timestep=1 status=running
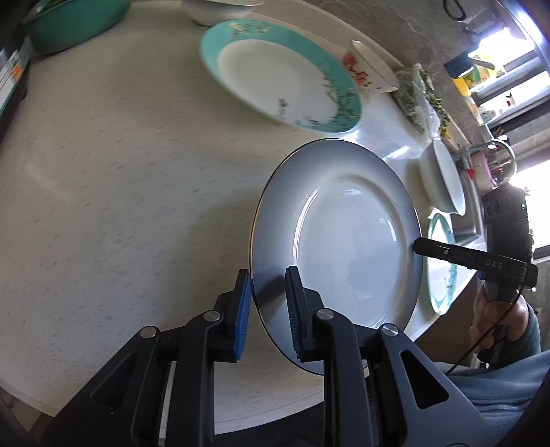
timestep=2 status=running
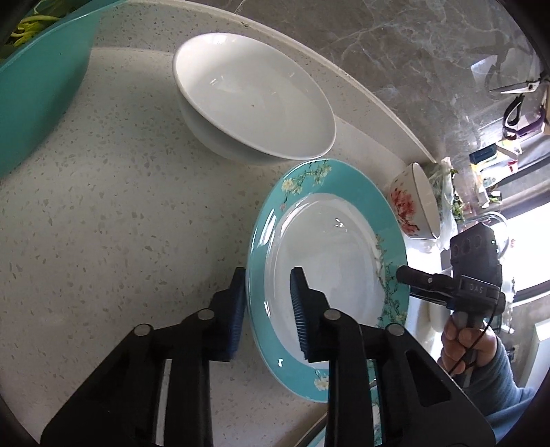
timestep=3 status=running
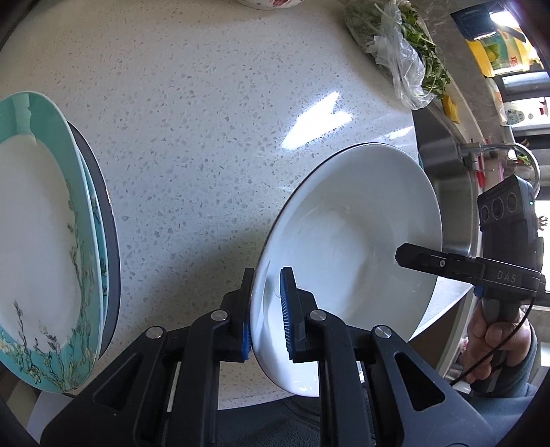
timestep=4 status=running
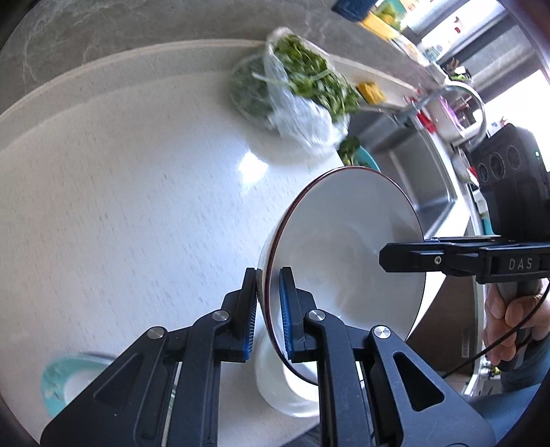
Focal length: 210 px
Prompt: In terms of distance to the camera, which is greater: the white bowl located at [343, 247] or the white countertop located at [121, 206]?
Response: white countertop

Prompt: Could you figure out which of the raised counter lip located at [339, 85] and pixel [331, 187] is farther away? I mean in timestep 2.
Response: raised counter lip located at [339, 85]

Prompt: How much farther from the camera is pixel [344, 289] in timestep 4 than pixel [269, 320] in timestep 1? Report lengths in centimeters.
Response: 4.8

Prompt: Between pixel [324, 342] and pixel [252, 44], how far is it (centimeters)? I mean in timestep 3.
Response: 23.8

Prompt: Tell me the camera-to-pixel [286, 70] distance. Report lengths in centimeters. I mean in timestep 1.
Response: 25.4

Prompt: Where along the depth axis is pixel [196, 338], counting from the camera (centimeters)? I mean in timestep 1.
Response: 6.3

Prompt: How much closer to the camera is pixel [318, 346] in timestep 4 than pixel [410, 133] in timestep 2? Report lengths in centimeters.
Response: 26.2

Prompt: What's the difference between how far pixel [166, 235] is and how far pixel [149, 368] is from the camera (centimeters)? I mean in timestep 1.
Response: 10.4

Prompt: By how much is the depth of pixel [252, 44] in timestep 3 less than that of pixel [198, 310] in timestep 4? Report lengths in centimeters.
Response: 7.6

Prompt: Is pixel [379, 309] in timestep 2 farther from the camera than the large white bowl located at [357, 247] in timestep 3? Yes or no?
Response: yes

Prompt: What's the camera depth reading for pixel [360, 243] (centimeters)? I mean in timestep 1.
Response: 17.5

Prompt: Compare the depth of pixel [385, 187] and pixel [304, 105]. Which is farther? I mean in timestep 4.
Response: pixel [304, 105]

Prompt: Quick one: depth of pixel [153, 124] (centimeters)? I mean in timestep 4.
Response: 25.2

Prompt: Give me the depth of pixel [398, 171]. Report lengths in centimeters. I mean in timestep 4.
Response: 94.0

